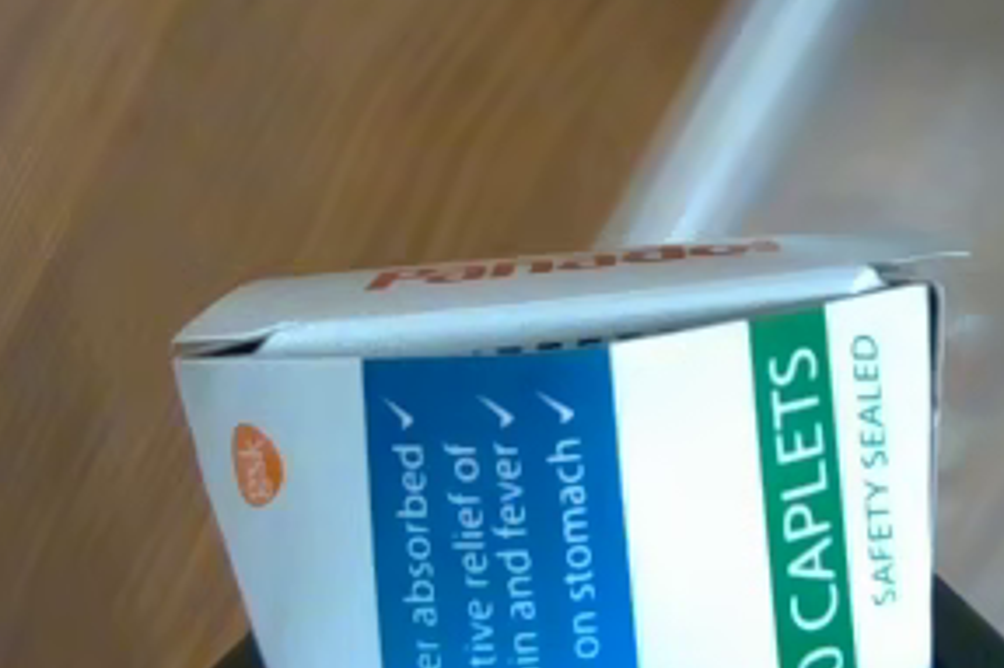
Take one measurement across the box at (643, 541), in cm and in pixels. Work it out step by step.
Real size ≈ 4.2 cm
Edge pixels: (228, 547), (927, 537)
Size in the image = √((927 − 228)² + (547 − 537)²) = 699 px
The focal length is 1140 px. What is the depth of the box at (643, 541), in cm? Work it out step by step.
Depth = focal length × real size / size in the image = 1140 × 4.2 / 699 = 6.8 cm
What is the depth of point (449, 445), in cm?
6.4
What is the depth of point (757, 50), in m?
0.274
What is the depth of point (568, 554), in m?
0.065
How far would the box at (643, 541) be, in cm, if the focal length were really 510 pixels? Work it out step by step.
Depth = focal length × real size / size in the image = 510 × 4.2 / 699 = 3.1 cm
